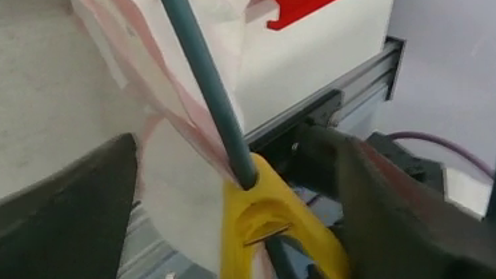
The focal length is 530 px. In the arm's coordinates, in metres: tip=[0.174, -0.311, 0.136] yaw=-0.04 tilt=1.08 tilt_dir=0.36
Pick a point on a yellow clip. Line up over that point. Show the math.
Yellow clip: pixel (267, 211)
Going straight down, the gripper lands at: (205, 132)
Error right in the image ≈ -0.005 m (as if seen from straight overhead; perspective puts the point's pixel right of the landing spot)
Error up in the image ≈ -0.015 m
Image right, in the arm's axes = (cos(yaw), sin(yaw)) = (cos(-0.04), sin(-0.04)) = (0.999, -0.040)
Image up, in the arm's axes = (-sin(yaw), cos(yaw)) = (0.040, 0.999)
Move = error right × image right + error up × image up = -0.005 × (0.999, -0.040) + (-0.015) × (0.040, 0.999) = (-0.006, -0.015) m
New position = tip + move = (0.174, -0.311) + (-0.006, -0.015) = (0.168, -0.326) m
Distance to move = √((-0.006)² + (-0.015)²) = 0.016 m
Lined up already (within 0.02 m)? 0.016 < 0.02, so yes
